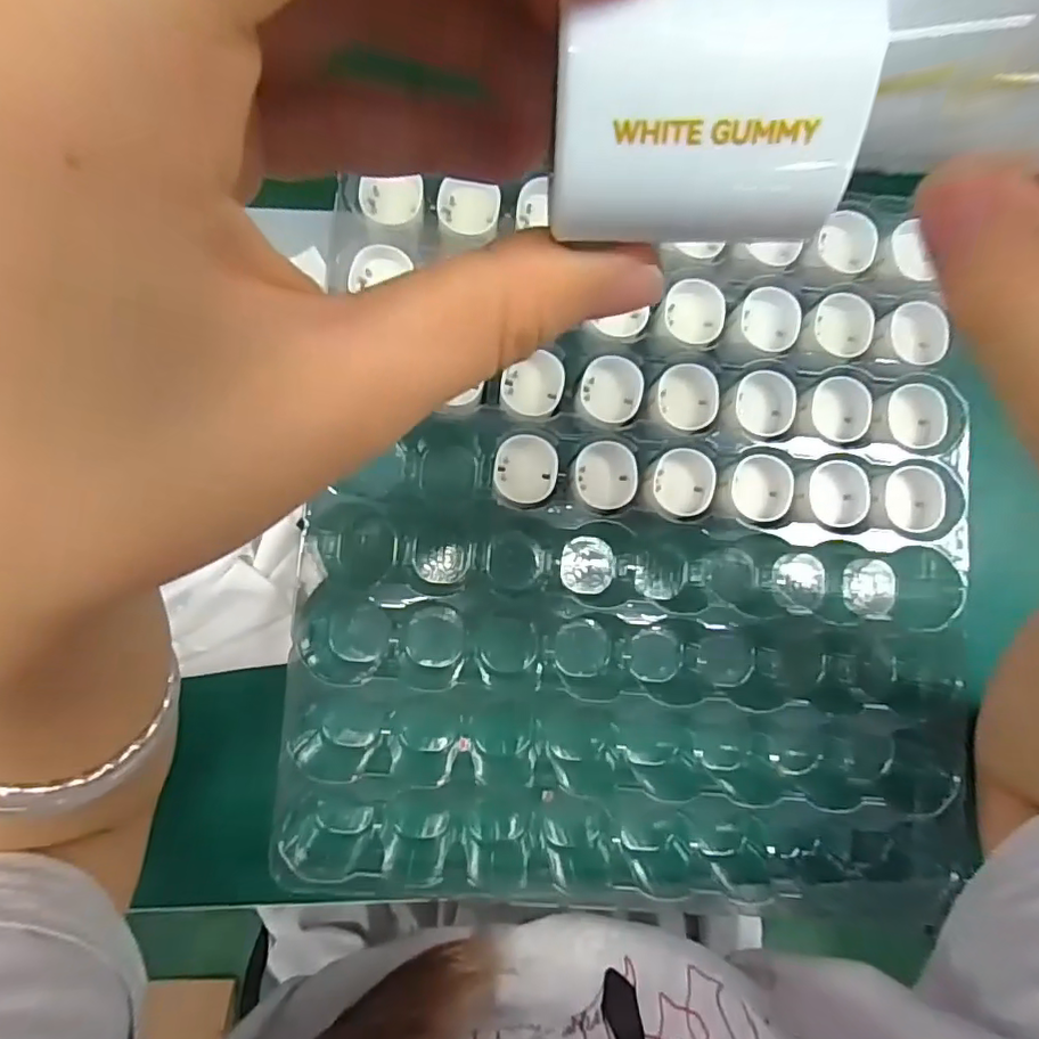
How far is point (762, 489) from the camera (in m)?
0.290
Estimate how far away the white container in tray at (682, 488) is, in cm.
29.8
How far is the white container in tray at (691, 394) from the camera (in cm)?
29.9
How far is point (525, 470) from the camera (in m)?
0.287
